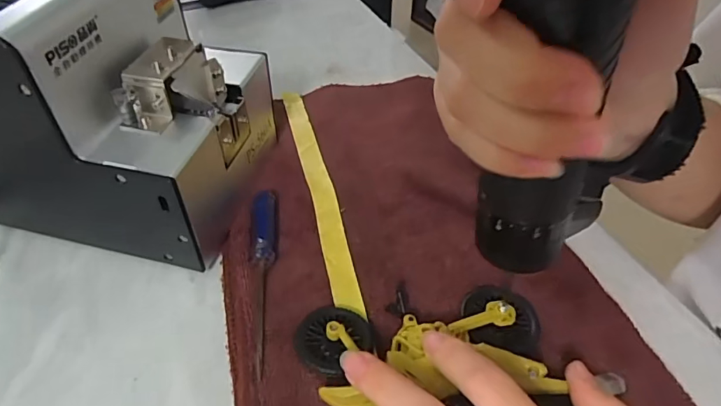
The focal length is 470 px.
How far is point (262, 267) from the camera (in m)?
0.260
